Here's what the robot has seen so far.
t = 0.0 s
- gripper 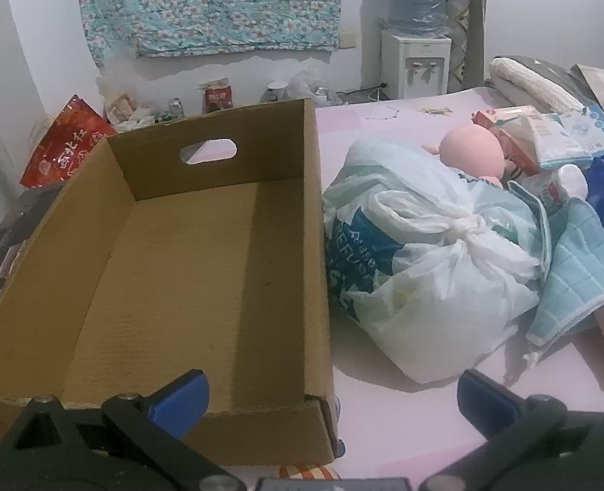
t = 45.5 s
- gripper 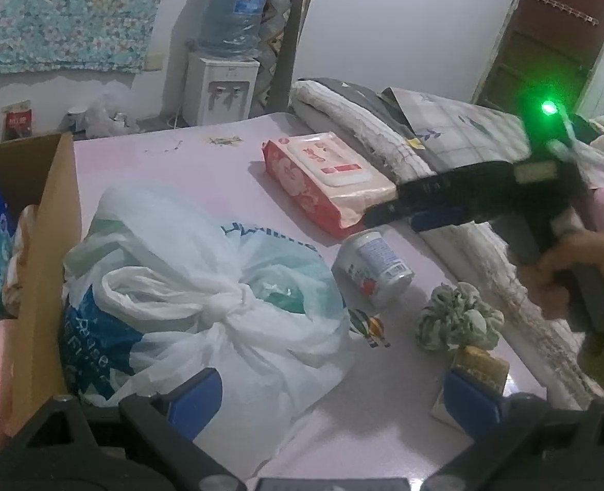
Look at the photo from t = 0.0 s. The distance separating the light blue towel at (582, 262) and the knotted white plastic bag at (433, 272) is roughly 161 millimeters.
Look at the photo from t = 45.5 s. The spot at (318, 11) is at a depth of 1692 millimeters.
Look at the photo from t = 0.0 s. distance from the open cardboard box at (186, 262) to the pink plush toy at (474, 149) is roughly 369 millimeters
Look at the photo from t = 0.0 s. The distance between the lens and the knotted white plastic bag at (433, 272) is 267 millimeters.
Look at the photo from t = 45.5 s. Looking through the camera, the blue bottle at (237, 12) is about 1390 millimeters away.
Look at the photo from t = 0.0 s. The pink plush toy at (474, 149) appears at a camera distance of 431 millimeters.
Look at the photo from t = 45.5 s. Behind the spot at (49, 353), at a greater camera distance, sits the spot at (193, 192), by 304 millimeters.
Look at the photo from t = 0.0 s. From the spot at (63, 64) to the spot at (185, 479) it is 1814 millimeters.
